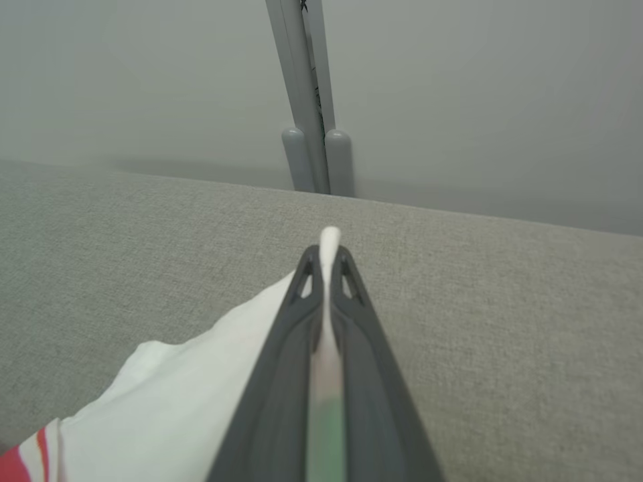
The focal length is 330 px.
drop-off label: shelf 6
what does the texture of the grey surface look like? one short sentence it has a fine, speckled texture like woven fabric or carpet.
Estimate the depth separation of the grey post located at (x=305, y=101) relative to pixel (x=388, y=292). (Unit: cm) 30.4
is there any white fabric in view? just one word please yes
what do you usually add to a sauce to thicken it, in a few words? cornstarch or flour
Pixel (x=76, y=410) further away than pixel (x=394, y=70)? No
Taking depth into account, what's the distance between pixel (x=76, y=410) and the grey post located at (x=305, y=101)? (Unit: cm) 45.0
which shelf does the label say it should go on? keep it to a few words shelf 6
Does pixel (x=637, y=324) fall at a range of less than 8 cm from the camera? No
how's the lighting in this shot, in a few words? soft and a bit dim
